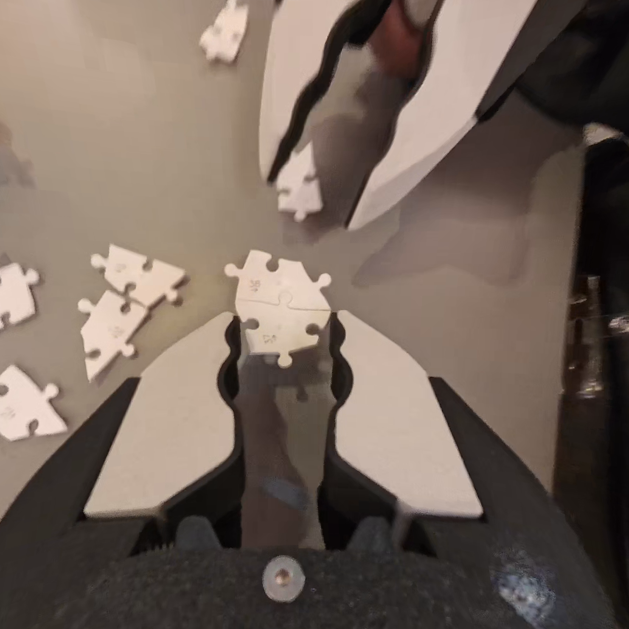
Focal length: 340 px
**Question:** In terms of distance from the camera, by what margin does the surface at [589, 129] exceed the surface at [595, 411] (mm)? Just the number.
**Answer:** 61

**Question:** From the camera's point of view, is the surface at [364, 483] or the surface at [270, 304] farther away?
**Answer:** surface at [270, 304]

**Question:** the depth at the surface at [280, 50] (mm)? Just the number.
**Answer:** 134

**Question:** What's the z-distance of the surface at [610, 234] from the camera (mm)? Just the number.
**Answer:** 207

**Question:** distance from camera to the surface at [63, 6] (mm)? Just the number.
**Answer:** 215

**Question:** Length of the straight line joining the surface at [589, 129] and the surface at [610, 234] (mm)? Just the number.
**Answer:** 81

